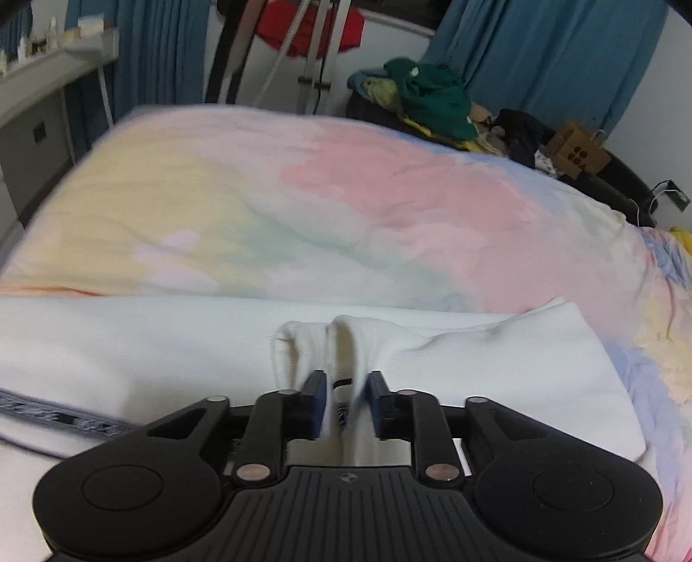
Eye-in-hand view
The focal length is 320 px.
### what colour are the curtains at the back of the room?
Blue

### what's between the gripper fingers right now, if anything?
A fold of white fabric is bunched up between the fingers.

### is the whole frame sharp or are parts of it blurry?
Parts are blurry, especially the left side

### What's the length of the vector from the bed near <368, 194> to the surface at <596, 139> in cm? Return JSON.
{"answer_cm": 189.5}

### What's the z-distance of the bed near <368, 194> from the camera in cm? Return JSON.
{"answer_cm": 36.8}

